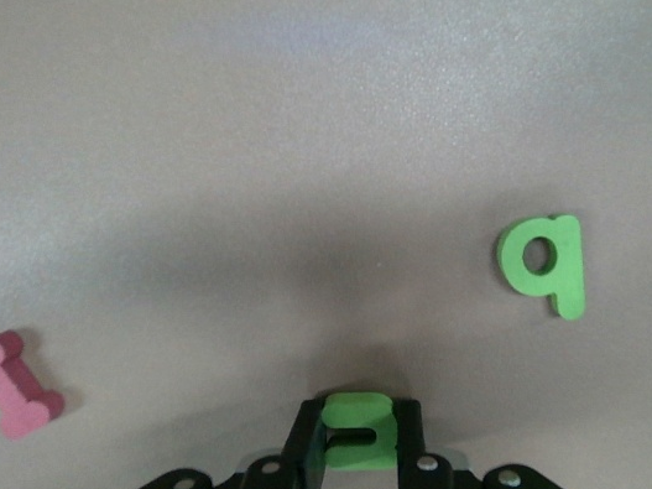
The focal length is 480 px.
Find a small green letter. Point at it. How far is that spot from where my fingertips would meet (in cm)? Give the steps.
Where the fingertips would meet: at (360, 426), depth: about 16.4 cm
Small green letter: at (561, 280), depth: about 14.3 cm
Ahead = object depth - fingertip depth = 14.3 - 16.4 = -2.1 cm
Right of the fingertips: about 6.1 cm
Down from the fingertips: about -5.1 cm
Total distance = sqrt(ahead^2 + right^2 + down^2) = sqrt((-2.1)^2 + 6.1^2 + (-5.1)^2) = 8.2 cm
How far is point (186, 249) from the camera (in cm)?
14.9
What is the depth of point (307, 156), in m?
0.144
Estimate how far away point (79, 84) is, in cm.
13.9
